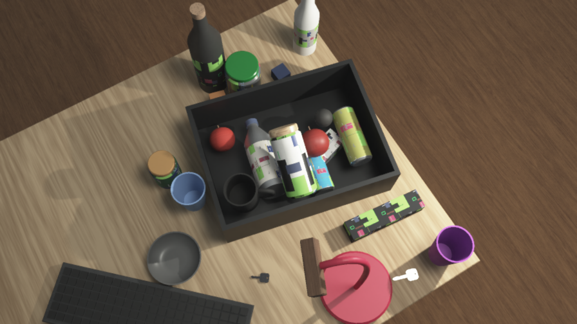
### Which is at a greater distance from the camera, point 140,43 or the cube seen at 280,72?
Point 140,43.

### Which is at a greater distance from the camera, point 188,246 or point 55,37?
Point 55,37.

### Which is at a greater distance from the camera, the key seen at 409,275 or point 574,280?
Point 574,280.

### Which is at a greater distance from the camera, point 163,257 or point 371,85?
Point 371,85.

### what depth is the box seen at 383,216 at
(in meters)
1.25 m.

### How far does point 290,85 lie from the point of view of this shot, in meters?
1.30 m.

